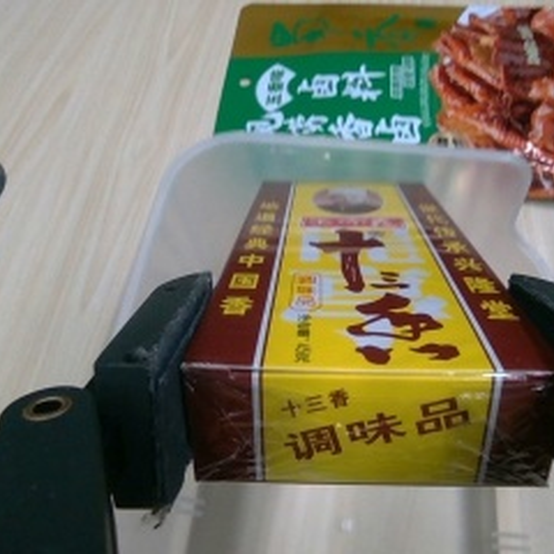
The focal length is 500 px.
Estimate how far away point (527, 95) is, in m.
0.297
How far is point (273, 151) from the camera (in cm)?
17.8
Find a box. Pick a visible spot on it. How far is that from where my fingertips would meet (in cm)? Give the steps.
Where the fingertips would meet: at (358, 310), depth ≈ 11.4 cm
Box: at (375, 375), depth ≈ 7.3 cm
Forward = object depth - fingertip depth = 7.3 - 11.4 = -4.1 cm
Right of the fingertips ≈ -0.1 cm
Down from the fingertips ≈ 0.7 cm
Distance = sqrt(forward^2 + right^2 + down^2) = sqrt((-4.1)^2 + (-0.1)^2 + 0.7^2) = 4.2 cm
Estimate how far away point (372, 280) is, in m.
0.099
